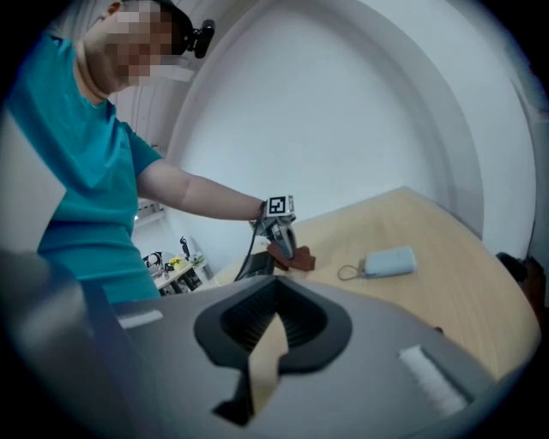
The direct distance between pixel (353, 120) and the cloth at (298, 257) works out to 75.4 centimetres.
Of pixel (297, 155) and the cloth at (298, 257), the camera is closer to the cloth at (298, 257).
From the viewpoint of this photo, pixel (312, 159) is 75.1 centimetres away.
